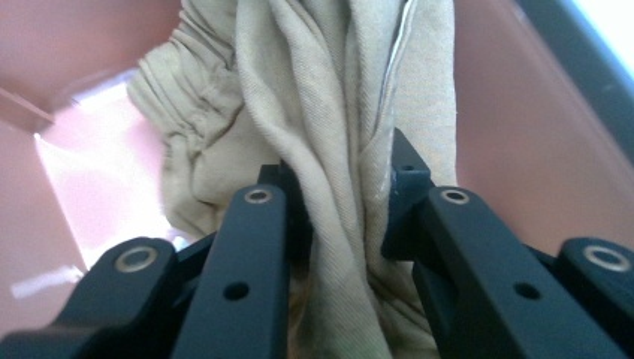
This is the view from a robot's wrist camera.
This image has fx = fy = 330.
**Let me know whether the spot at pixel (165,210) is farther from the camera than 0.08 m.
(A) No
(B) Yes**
(B)

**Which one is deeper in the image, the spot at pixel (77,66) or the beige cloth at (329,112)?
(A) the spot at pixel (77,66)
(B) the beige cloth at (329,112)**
(A)

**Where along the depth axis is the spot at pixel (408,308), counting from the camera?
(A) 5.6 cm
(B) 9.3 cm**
(B)

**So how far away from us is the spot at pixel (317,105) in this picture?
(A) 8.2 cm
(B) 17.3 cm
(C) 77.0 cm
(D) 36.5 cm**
(A)

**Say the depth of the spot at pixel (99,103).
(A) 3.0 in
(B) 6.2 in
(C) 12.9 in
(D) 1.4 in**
(B)

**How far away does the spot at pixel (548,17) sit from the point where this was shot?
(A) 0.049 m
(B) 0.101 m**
(B)

